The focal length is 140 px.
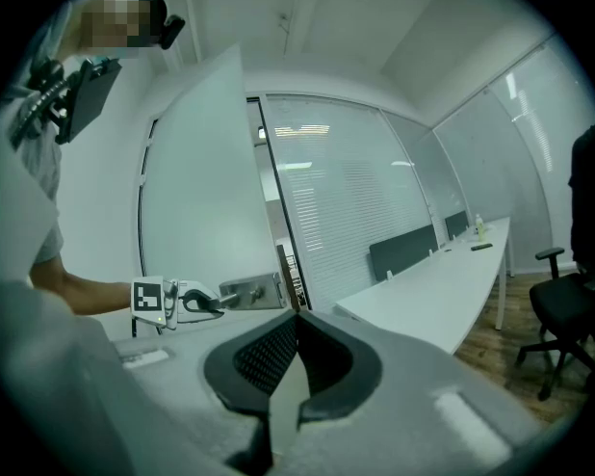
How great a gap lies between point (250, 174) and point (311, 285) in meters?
0.698

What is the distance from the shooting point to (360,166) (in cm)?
93.1

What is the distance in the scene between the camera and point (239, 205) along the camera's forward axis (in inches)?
28.79

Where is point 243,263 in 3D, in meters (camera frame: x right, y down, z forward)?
(-0.273, 0.129, 0.700)

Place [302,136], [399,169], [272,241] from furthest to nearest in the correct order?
[399,169]
[302,136]
[272,241]

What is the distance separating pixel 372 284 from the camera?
0.819 m

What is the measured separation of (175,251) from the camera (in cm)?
63.4

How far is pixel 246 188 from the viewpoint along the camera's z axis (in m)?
0.752

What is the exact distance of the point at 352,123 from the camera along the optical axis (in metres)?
0.994

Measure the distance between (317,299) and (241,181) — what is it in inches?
30.24

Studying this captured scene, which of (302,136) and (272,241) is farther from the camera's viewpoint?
(302,136)

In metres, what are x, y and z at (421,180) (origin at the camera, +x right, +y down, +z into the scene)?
(1.165, -0.539, 1.060)

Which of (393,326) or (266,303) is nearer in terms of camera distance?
(266,303)

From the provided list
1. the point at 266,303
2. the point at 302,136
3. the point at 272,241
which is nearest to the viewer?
the point at 266,303

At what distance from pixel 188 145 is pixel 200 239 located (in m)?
0.625

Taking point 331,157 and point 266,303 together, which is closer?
point 266,303

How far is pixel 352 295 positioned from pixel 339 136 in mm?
1110

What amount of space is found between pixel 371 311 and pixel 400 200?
88.3 cm

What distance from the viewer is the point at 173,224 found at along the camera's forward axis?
0.646m

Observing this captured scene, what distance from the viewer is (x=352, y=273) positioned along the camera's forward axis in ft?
2.648

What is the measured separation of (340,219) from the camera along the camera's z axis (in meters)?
0.838

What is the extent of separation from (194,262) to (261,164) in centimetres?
67.1

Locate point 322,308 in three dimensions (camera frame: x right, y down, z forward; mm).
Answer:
(133, 388, 743)
